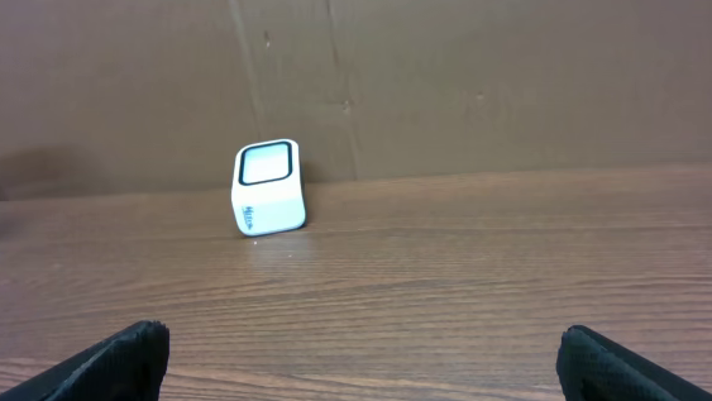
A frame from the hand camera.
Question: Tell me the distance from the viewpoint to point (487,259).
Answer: around 0.422 meters

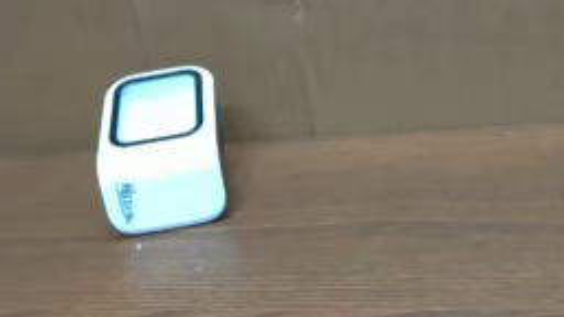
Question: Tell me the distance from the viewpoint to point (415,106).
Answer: around 0.629 meters

